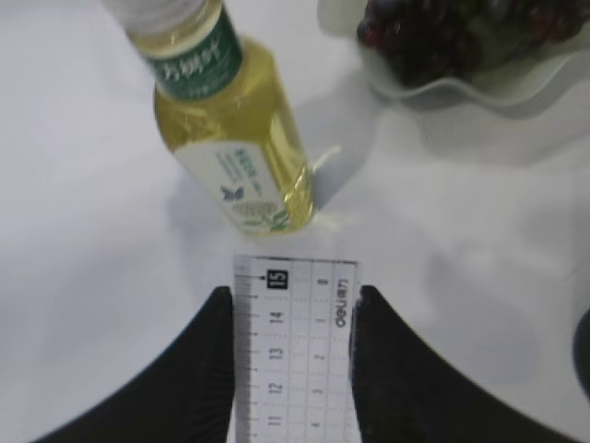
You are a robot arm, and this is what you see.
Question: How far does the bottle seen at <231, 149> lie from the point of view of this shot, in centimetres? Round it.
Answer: 22 cm

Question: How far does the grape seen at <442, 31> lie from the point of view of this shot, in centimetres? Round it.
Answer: 30 cm

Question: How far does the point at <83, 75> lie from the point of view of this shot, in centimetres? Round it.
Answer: 43 cm

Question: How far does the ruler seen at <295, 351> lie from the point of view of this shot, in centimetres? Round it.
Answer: 11 cm

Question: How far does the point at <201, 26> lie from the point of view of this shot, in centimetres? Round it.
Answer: 17 cm

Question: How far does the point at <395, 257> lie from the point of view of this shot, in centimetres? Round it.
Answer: 30 cm

